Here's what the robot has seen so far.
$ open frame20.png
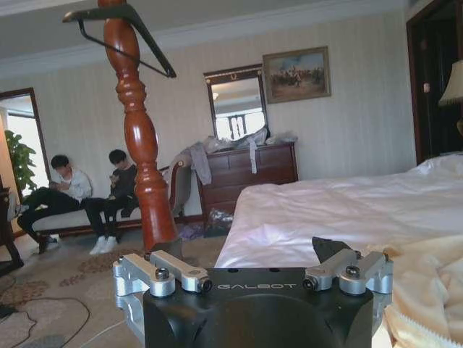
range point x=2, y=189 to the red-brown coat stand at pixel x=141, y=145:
310 cm
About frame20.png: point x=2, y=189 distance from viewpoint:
293 cm
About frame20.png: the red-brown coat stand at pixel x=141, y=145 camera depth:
72 cm
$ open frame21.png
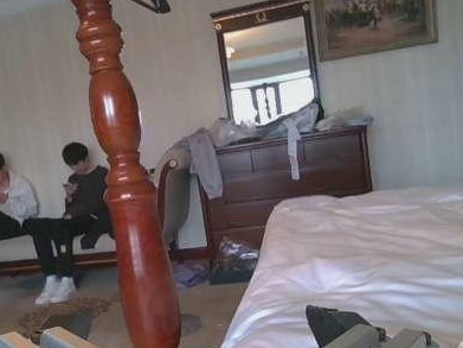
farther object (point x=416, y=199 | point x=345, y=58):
point x=345, y=58
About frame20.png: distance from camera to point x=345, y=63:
356 cm
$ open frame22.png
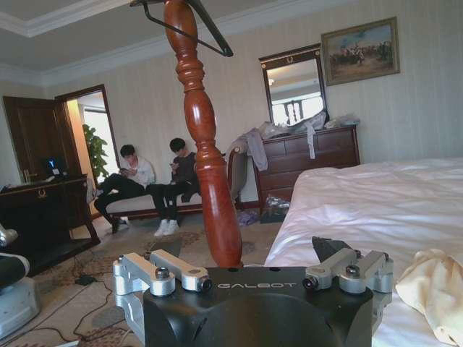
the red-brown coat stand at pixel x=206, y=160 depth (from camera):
75 cm
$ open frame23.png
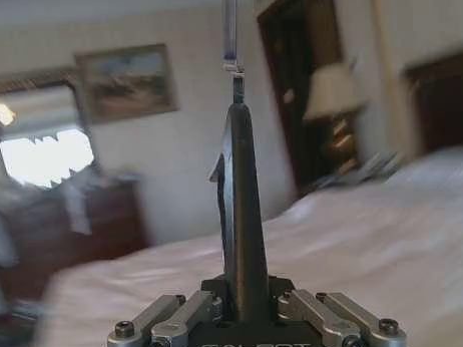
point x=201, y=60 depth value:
379 cm
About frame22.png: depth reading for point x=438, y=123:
323 cm
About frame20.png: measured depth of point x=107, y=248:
308 cm
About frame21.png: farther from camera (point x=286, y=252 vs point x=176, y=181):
point x=176, y=181
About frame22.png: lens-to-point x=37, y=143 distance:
416 cm
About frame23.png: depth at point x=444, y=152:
218 cm
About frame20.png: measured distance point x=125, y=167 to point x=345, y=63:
310 cm
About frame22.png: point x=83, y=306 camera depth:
185 cm
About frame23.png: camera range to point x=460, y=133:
215 cm
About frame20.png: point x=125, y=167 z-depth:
368 cm
